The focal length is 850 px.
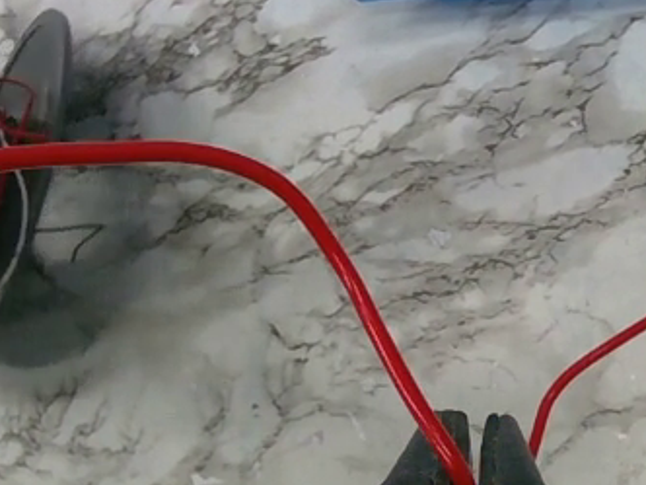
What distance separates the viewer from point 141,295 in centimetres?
45.4

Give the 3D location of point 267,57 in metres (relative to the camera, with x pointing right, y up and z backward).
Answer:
(-0.024, 0.090, -0.443)

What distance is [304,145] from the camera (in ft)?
1.359

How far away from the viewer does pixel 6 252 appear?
411 millimetres

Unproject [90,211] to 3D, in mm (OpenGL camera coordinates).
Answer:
(-121, 15, -495)

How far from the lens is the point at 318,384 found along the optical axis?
374 millimetres

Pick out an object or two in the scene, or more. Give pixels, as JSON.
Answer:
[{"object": "red cable", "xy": [127, 147]}]

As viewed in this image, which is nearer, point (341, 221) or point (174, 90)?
point (341, 221)

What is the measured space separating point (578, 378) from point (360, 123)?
160mm

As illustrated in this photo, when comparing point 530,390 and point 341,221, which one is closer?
point 530,390

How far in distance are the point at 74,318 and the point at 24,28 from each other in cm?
20.1

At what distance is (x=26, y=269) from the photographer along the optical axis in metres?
0.516

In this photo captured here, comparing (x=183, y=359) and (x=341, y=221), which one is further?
(x=183, y=359)

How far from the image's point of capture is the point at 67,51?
43.8 centimetres

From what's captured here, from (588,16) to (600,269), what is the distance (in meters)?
0.107

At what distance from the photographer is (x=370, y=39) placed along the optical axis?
0.406 metres

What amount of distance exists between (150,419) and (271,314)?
3.32 inches

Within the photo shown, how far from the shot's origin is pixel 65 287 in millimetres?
492
